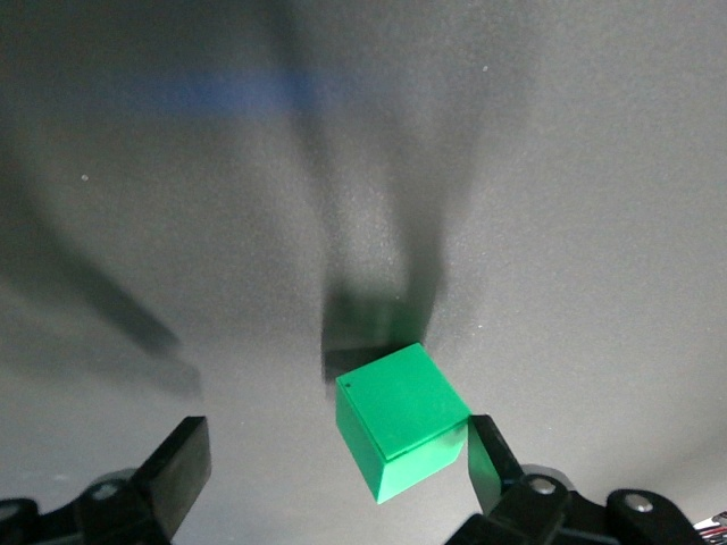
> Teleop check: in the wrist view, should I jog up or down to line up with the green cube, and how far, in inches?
up 0.7
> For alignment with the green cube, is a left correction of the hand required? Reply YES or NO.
NO
